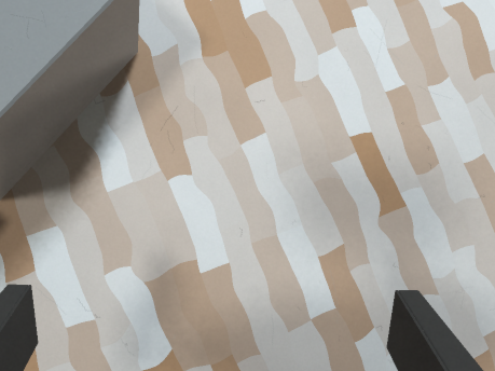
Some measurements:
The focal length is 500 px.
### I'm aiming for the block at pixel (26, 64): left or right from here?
left

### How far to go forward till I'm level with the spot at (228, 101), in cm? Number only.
12.2

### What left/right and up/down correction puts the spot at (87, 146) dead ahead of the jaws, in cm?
left 5.6, then up 1.6

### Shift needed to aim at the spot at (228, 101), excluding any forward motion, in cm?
right 0.6, then up 3.2

